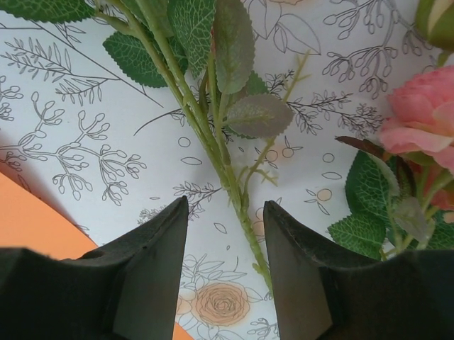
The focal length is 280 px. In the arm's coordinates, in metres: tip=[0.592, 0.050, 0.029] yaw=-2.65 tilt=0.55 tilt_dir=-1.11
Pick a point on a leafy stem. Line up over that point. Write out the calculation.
Leafy stem: at (230, 177)
Going straight down, the gripper lands at: (225, 195)
Offset right in the image ≈ 0.003 m
Offset up in the image ≈ 0.013 m
Image right, in the arm's axes = (cos(yaw), sin(yaw)) = (cos(-2.65), sin(-2.65)) = (-0.882, -0.472)
Image up, in the arm's axes = (-sin(yaw), cos(yaw)) = (0.472, -0.882)
Move = offset right × image right + offset up × image up = 0.003 × (-0.882, -0.472) + 0.013 × (0.472, -0.882) = (0.003, -0.013) m
Target = tip + move = (0.592, 0.050) + (0.003, -0.013) = (0.595, 0.037) m
Distance to move = √(0.003² + (-0.013)²) = 0.013 m
Lined up to begin with (within 0.02 m)? 0.013 < 0.02, so yes
